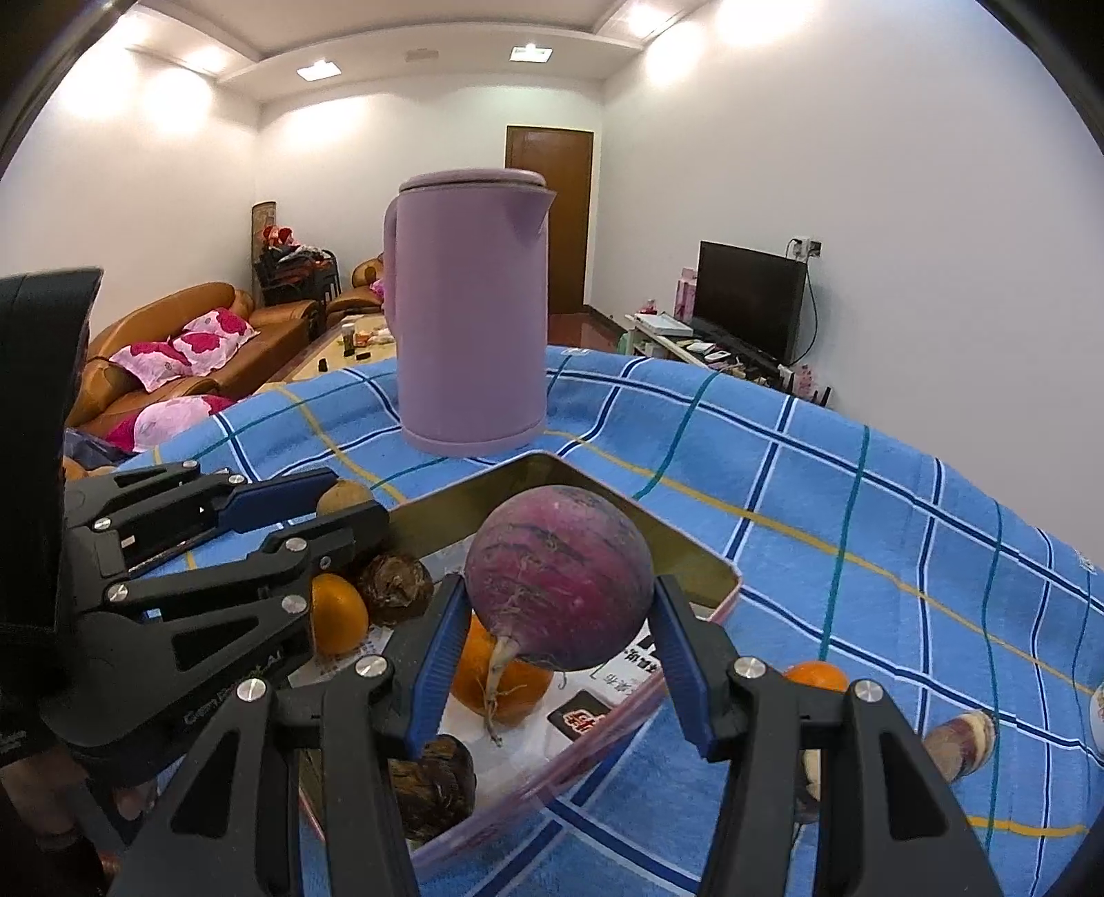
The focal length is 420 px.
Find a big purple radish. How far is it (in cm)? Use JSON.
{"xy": [559, 577], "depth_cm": 9.4}
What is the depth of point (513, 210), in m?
0.255
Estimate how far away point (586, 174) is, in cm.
353.7
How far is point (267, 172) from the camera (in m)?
2.667
